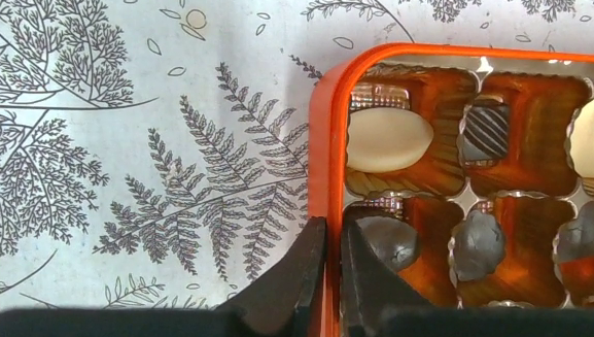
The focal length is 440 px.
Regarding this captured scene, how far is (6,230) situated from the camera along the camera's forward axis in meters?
0.18

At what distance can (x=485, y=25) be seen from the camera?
186 mm

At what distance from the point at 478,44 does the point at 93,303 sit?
19.4 centimetres

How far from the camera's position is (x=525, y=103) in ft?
0.56

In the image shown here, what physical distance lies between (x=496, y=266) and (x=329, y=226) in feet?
0.29

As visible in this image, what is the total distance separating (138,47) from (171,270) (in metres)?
0.09

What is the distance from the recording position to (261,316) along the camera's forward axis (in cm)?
7.2

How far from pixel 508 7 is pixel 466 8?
0.064 feet

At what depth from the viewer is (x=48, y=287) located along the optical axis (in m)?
0.18

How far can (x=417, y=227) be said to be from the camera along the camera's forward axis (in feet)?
0.56

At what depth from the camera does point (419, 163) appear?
6.65 inches

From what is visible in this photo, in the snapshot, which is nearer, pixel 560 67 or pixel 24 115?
pixel 560 67

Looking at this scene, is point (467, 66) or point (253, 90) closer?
point (467, 66)

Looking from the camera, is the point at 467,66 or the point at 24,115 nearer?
the point at 467,66

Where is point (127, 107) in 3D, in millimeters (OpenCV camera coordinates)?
(-65, -23, 177)

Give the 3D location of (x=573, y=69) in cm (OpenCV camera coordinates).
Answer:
(9.8, -3.5, 14.7)

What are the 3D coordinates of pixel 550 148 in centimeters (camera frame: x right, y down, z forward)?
(10.3, -0.8, 17.0)

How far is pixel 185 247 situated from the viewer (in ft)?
0.61

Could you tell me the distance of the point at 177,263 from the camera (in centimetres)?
18.7

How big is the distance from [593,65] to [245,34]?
0.13m

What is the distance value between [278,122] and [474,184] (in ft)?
0.27
